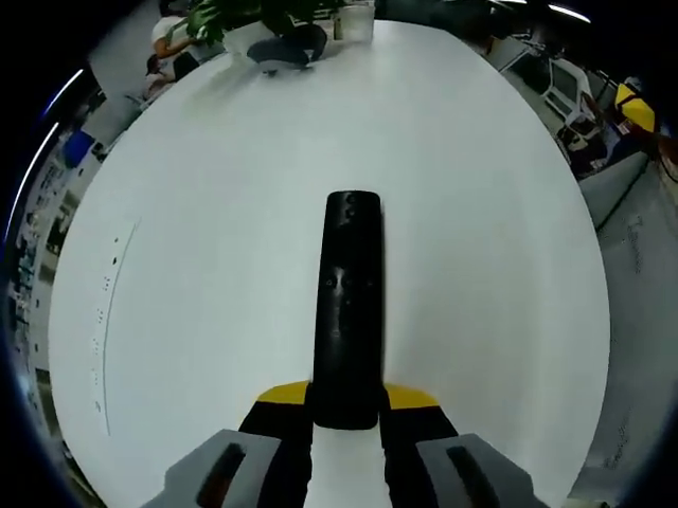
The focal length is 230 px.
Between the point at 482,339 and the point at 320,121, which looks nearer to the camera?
the point at 482,339

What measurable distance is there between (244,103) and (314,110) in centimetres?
13.5

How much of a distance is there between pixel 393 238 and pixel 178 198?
226 millimetres

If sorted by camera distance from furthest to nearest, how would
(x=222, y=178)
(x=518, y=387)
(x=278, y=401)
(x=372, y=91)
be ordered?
(x=372, y=91)
(x=222, y=178)
(x=518, y=387)
(x=278, y=401)

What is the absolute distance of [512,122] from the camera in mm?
211

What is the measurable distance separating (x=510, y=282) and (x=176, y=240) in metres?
0.291

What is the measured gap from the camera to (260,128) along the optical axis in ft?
0.679

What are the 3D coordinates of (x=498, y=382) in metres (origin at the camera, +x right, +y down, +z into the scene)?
(0.105, 0.079, 0.118)

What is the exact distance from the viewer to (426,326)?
0.442 feet

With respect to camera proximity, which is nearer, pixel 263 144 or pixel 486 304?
pixel 486 304

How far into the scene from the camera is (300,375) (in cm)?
12.8

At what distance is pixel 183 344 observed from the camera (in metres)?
0.135

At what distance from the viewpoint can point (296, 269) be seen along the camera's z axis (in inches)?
5.92

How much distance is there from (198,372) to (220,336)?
1.49 inches

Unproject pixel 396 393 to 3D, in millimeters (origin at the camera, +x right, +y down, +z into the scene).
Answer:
(21, 56, 90)

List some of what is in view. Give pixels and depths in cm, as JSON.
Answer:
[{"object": "table", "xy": [477, 212], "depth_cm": 16.0}, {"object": "long slim black remote control", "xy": [349, 307], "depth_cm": 11.9}]

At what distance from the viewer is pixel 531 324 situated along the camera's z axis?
12.9 centimetres

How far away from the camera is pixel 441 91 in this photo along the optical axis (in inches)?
9.03
